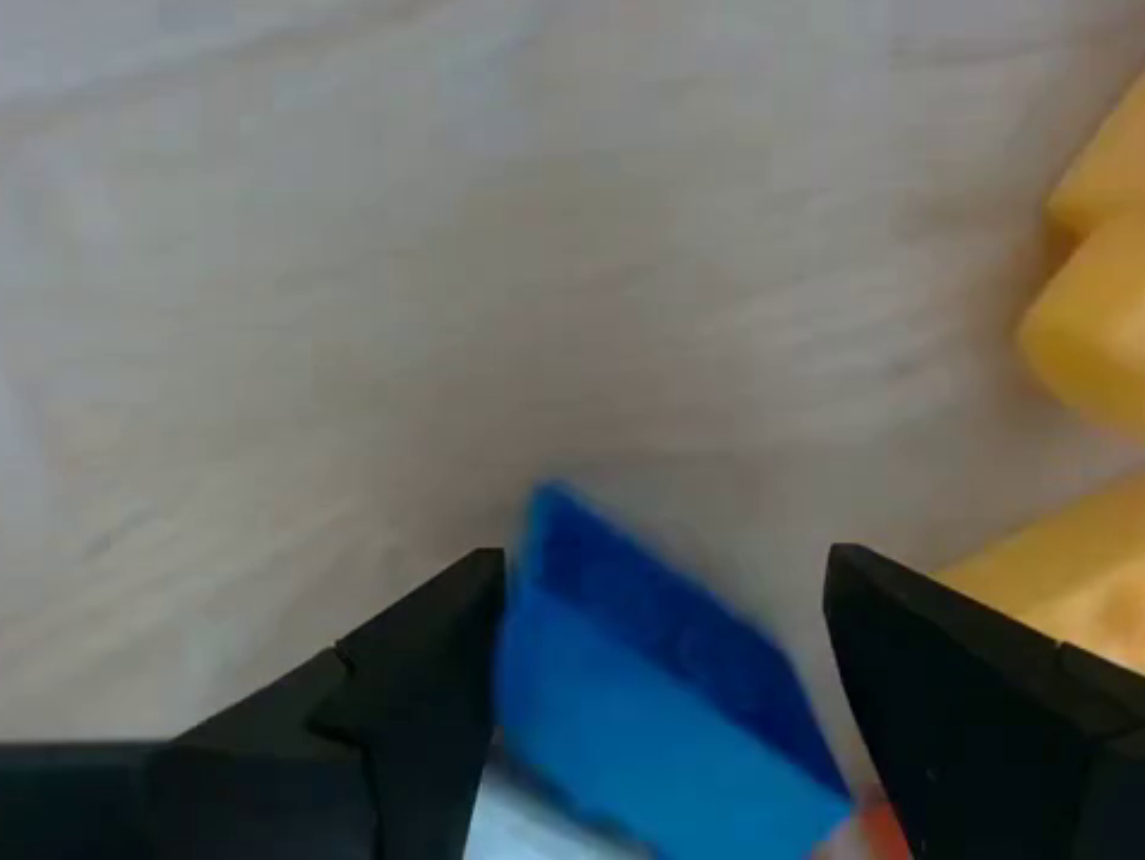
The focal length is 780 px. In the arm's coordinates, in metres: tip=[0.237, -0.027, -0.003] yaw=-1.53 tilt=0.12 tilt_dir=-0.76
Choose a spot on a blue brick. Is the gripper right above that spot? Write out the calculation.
Blue brick: at (651, 681)
Going straight down, the gripper lands at: (659, 571)
Offset right in the picture ≈ -0.004 m
Offset up in the picture ≈ -0.005 m
Picture right, in the arm's axes = (cos(yaw), sin(yaw)) = (cos(-1.53), sin(-1.53)) = (0.041, -0.999)
Picture up, in the arm's axes = (-sin(yaw), cos(yaw)) = (0.999, 0.041)
Move = offset right * picture right + offset up * picture up = -0.004 * (0.041, -0.999) + (-0.005) * (0.999, 0.041) = (-0.005, 0.004) m
Goal = tip + move = (0.237, -0.027) + (-0.005, 0.004) = (0.232, -0.023) m
Length of the move = sqrt((-0.005)^2 + 0.004^2) = 0.006 m
Lined up (within 0.02 m)? 0.006 < 0.02, so yes
